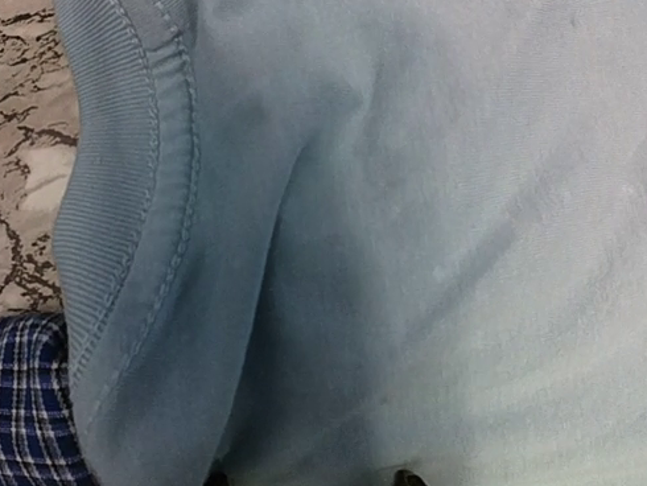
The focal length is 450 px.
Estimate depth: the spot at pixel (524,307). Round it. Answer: 0.09 metres.
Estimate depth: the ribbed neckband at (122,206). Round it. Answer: 0.08 metres.
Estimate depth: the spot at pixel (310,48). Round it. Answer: 0.08 metres.
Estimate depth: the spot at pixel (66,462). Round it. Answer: 0.07 metres.
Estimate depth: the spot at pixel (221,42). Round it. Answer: 0.08 metres.
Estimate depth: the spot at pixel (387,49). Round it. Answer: 0.08 metres.
